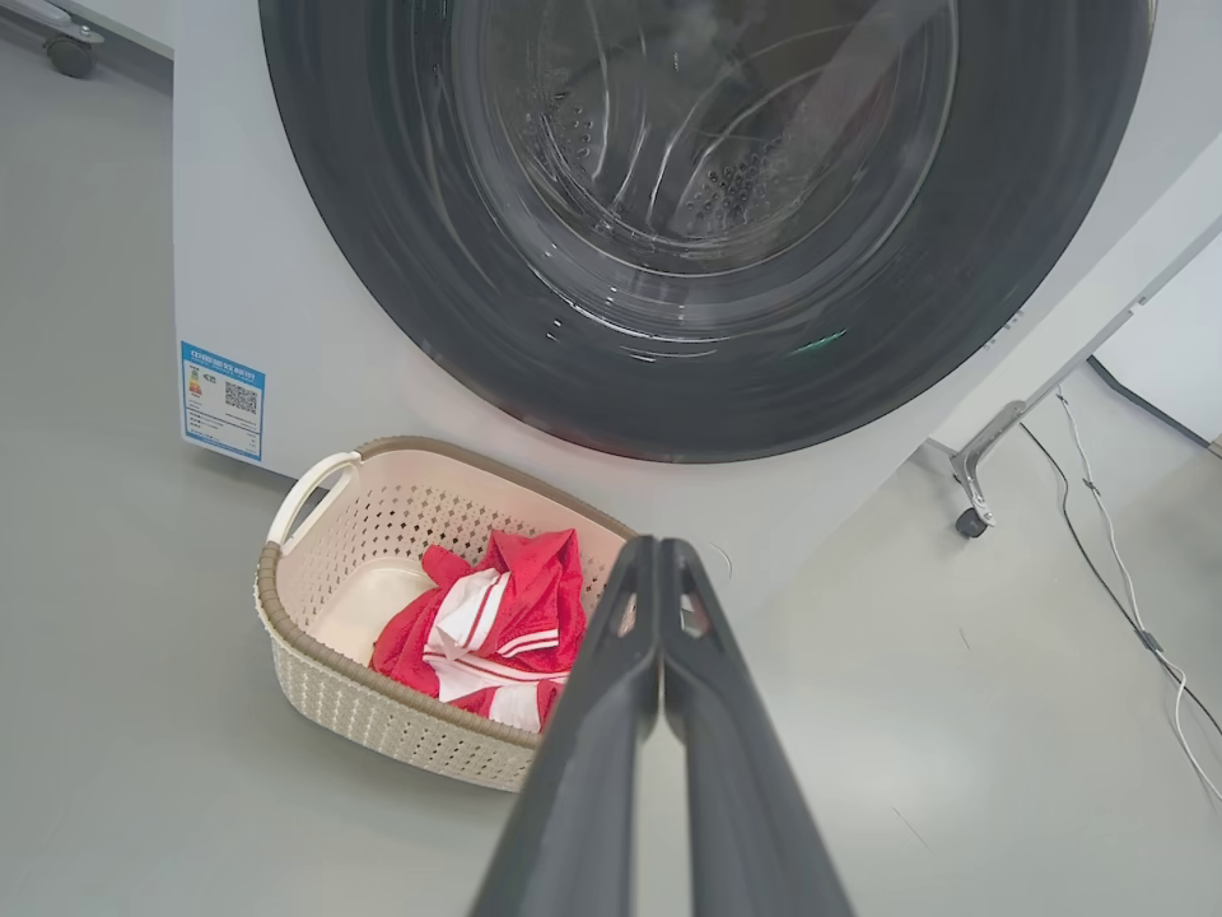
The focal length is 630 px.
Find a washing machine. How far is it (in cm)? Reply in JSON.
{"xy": [633, 243], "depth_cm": 43.7}
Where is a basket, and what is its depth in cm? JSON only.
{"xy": [419, 494], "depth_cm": 51.3}
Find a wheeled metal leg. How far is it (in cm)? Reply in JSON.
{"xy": [973, 520], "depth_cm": 111.3}
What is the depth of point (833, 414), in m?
0.427
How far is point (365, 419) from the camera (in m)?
0.496
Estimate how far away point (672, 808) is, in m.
0.513
